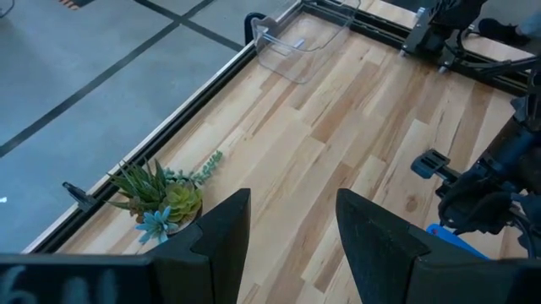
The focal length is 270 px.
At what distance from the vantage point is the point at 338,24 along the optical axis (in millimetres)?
767

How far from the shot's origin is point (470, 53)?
0.692 meters

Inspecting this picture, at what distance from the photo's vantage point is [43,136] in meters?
1.566

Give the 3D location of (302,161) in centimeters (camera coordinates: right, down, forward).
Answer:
(5.9, 1.5, 55.0)

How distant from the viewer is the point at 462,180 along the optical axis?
34.8cm

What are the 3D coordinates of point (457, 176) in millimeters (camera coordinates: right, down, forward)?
(264, 31, 386)

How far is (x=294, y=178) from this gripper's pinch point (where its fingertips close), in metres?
0.423

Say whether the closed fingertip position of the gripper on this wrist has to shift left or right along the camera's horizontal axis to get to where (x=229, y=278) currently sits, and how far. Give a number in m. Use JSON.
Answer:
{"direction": "left", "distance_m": 0.022}

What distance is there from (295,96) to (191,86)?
131.0 centimetres

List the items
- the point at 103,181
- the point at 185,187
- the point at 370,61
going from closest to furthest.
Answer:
1. the point at 185,187
2. the point at 103,181
3. the point at 370,61

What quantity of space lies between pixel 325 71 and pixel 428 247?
664 millimetres

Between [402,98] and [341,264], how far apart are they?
0.414 meters

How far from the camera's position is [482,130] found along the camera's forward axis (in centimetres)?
59.9

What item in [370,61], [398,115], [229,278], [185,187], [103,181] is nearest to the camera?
[229,278]

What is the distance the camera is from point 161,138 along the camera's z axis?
55.8 cm

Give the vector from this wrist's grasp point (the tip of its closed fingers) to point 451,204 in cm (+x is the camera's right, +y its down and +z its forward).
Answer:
(22.1, 4.6, 24.0)

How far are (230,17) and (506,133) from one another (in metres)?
2.204

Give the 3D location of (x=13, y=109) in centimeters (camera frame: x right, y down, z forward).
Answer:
(-158.5, -27.5, 166.0)

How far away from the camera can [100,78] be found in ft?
5.879

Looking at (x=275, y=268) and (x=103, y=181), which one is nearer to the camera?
(x=275, y=268)

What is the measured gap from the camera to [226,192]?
20.23 inches

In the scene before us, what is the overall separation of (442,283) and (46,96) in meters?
2.249

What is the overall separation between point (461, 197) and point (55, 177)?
1.770 metres

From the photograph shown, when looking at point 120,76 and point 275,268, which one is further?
point 120,76

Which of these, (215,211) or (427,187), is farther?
(427,187)

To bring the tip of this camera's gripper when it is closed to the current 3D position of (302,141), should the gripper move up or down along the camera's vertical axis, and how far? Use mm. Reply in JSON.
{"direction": "up", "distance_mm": 46}

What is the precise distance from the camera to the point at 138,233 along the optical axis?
0.471 metres
